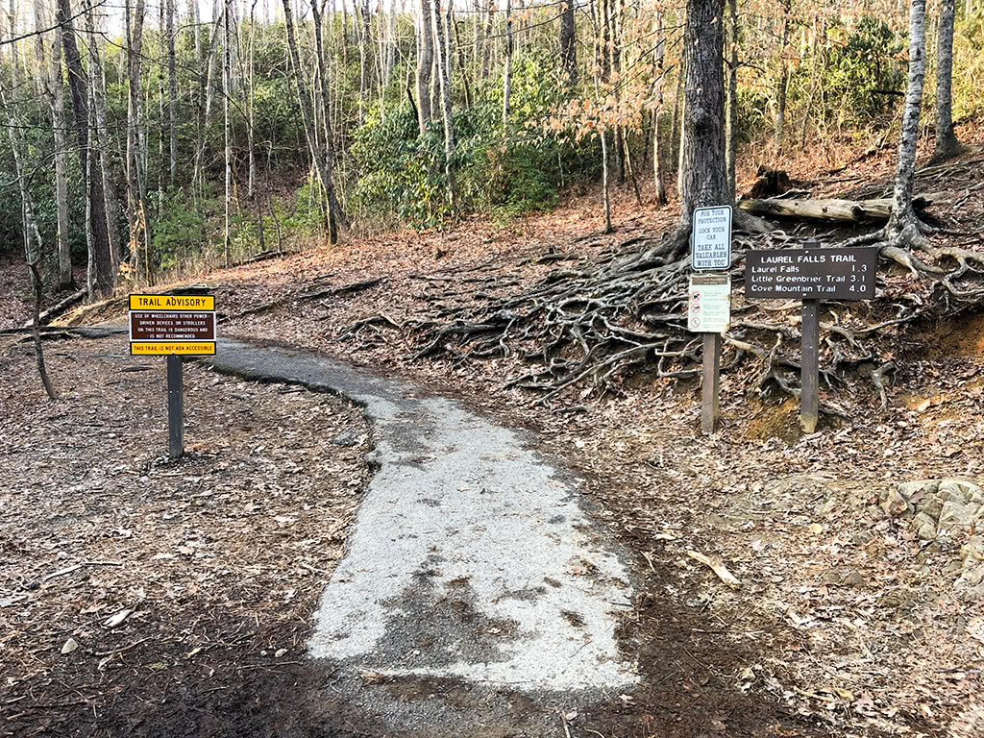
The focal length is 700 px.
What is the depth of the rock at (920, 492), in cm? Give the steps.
Edge pixels: (899, 491), (938, 482)
Real span ≈ 26.6 cm
Span in pixels = √((938 - 899)² + (491 - 482)²) = 40 px
Distance = focal length × real span / span in pixels = 700 × 26.6 / 40 = 465.5 cm
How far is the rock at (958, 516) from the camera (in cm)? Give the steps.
Edge pixels: (939, 514), (983, 514)
Real span ≈ 26.6 cm
Span in pixels = 983 - 939 = 44 px
Distance = focal length × real span / span in pixels = 700 × 26.6 / 44 = 423.2 cm
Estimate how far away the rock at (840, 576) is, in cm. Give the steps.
Edge pixels: (821, 576), (863, 578)
Real span ≈ 24.8 cm
Span in pixels = √((863 - 821)² + (578 - 576)²) = 42 px
Distance = focal length × real span / span in pixels = 700 × 24.8 / 42 = 413.3 cm
